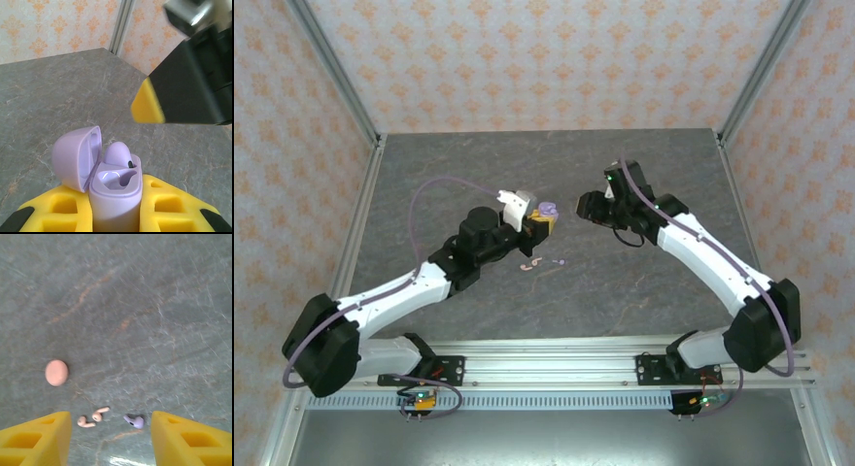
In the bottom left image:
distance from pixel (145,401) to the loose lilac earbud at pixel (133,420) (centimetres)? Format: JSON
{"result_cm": 3.4}

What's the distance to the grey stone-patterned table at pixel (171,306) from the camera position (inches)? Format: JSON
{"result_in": 11.1}

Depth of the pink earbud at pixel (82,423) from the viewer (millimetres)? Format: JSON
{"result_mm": 323}

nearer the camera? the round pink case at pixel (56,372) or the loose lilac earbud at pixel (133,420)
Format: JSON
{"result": "loose lilac earbud"}

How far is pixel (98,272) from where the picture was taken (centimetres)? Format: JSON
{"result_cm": 35.5}

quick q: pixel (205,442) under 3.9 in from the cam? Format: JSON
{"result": true}

